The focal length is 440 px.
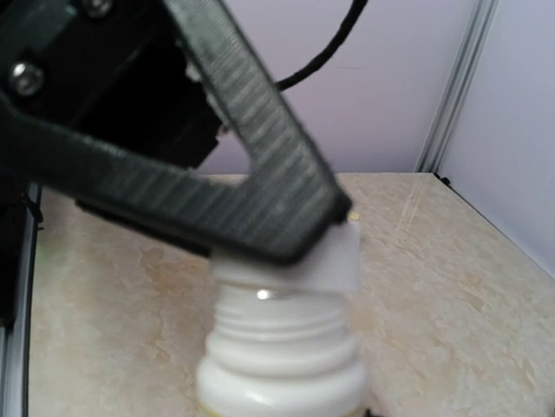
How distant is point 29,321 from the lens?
38.2 cm

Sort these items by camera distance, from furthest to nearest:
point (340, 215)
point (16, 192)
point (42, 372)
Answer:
1. point (16, 192)
2. point (42, 372)
3. point (340, 215)

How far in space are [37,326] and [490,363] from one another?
0.471 metres

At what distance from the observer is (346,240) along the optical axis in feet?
0.247

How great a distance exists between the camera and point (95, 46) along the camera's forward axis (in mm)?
82

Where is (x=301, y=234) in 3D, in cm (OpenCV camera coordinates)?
(0.4, 0.4, 6.6)

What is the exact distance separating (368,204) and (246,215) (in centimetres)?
65.2

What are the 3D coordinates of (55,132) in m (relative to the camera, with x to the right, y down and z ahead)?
(-0.038, -0.013, 0.073)

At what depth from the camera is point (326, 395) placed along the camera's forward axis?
0.070 metres

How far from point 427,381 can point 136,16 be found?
17.01 inches

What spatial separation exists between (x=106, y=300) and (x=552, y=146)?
0.692 meters

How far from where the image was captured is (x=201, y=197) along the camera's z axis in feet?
0.226

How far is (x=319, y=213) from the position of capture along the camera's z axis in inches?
2.60

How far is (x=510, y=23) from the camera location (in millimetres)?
703

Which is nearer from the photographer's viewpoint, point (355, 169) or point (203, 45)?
point (203, 45)

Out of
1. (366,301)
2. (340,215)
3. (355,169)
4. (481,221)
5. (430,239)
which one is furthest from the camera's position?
(355,169)

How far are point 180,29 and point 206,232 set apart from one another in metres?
0.036

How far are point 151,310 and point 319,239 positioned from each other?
39.5 cm

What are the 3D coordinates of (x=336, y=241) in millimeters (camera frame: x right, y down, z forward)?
(11, 5, 73)

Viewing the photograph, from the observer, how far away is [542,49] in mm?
649

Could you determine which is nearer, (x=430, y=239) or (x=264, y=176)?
(x=264, y=176)

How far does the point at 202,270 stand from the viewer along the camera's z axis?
49.3cm

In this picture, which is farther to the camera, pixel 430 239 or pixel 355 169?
pixel 355 169
